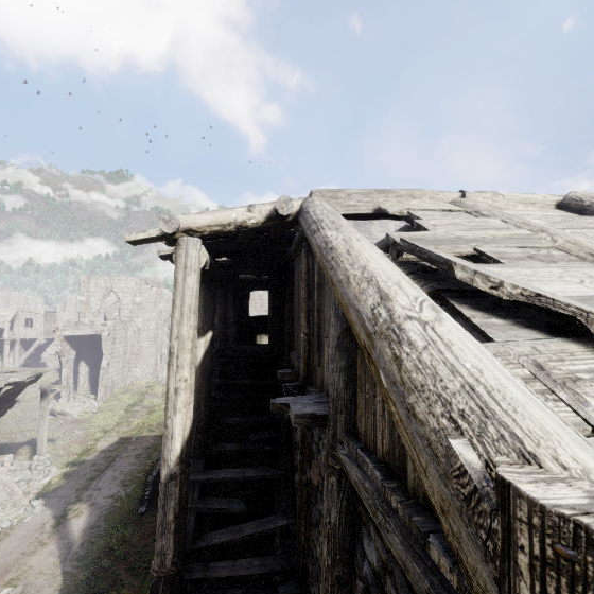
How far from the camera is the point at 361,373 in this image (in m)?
2.80

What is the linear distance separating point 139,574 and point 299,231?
43.0 ft

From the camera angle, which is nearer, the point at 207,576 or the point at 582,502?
the point at 582,502

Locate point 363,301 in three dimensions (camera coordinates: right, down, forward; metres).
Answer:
(0.46, 0.03, 2.37)

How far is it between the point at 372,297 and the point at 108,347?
3250cm

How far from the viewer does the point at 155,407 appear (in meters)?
27.1

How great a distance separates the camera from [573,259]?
3.43 m

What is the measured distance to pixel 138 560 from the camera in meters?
12.2

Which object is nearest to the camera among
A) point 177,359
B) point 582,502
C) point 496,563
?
point 582,502

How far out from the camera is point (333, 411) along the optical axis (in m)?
3.07

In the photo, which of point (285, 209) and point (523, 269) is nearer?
point (523, 269)

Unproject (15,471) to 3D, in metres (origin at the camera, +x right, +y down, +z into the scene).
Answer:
(-14.01, 8.67, 16.97)

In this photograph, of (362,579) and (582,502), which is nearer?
(582,502)

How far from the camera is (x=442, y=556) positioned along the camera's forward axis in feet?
4.49

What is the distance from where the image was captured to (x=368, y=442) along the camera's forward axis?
2.55 metres

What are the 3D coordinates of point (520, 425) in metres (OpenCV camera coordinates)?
(0.74, 0.43, 1.13)

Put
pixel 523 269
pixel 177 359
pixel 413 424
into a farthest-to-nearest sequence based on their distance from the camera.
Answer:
pixel 177 359, pixel 523 269, pixel 413 424

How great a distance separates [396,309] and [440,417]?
2.64 feet

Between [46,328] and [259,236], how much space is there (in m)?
38.5

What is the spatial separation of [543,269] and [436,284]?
1266mm

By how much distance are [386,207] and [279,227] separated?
71.9 inches

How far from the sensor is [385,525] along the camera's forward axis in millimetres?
1866

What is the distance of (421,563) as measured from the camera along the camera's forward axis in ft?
4.90
